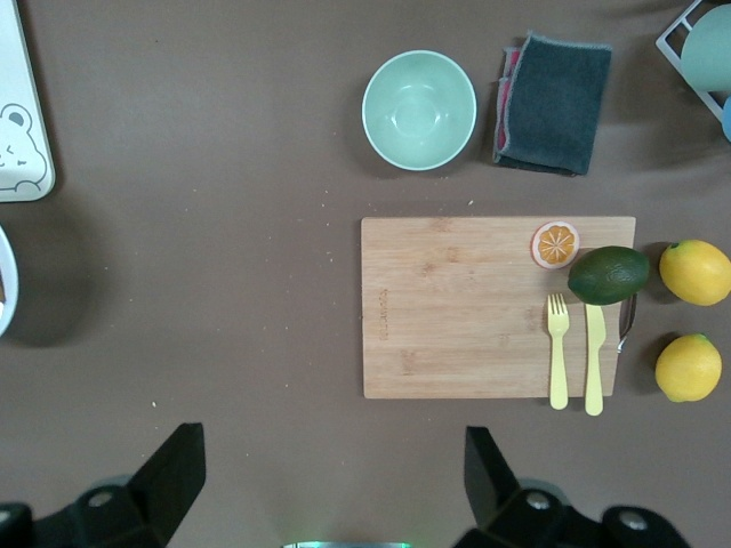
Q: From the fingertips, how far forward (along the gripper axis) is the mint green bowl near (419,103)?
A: 36.0 centimeters.
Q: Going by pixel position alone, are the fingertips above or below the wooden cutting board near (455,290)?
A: Below.
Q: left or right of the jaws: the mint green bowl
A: Right.
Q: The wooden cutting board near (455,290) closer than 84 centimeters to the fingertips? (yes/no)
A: Yes.
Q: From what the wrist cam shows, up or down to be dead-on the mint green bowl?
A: Up.
